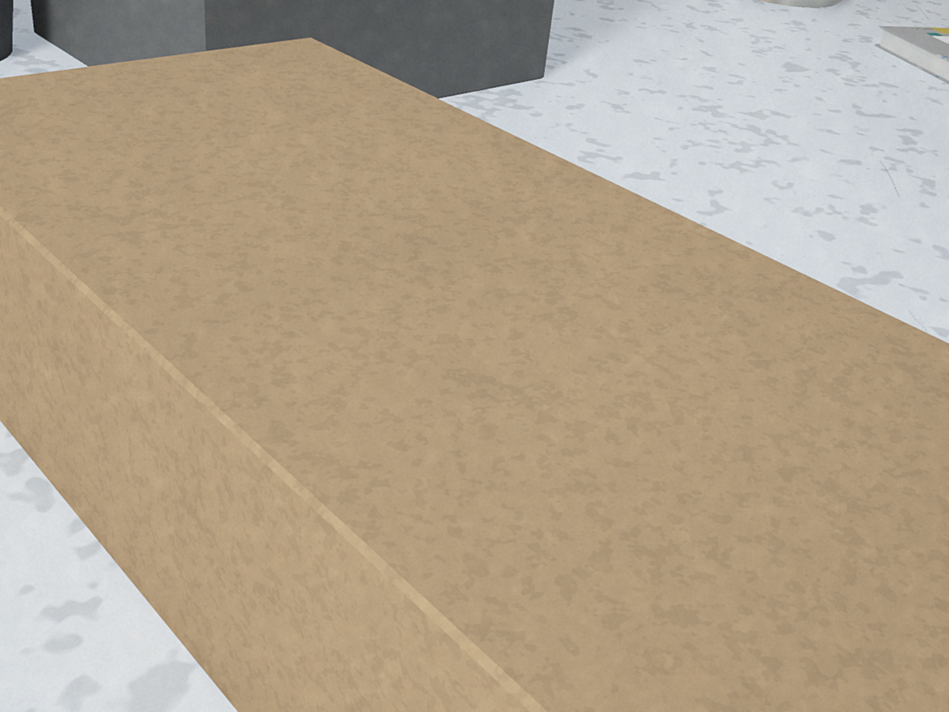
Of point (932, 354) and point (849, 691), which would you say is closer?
point (849, 691)

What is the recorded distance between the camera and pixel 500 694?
10.4 cm

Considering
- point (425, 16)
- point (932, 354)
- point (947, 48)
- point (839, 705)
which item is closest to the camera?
point (839, 705)

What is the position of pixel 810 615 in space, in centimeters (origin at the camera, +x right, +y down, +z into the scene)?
(3.6, 2.8, 11.5)

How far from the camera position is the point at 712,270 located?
184 millimetres

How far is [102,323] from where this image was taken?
0.510 ft

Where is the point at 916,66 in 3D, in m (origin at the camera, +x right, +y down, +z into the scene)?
(0.214, -0.140, 0.519)

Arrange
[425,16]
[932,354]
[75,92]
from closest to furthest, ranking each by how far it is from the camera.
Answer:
[932,354] → [75,92] → [425,16]

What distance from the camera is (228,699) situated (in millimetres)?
162

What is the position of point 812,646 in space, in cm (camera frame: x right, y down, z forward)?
(3.5, 3.0, 11.1)

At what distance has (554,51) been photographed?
1.573ft

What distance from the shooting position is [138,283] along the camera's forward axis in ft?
0.525

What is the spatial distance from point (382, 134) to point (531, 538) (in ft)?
0.407

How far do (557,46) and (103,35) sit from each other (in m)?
0.202

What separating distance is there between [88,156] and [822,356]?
5.28 inches

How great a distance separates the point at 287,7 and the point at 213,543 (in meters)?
0.241

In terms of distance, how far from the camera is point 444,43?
0.397m

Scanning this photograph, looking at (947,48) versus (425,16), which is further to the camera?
(947,48)

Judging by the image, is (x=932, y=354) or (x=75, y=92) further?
(x=75, y=92)

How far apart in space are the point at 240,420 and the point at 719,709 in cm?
6.6

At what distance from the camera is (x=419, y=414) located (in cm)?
13.9

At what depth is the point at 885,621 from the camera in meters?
0.115
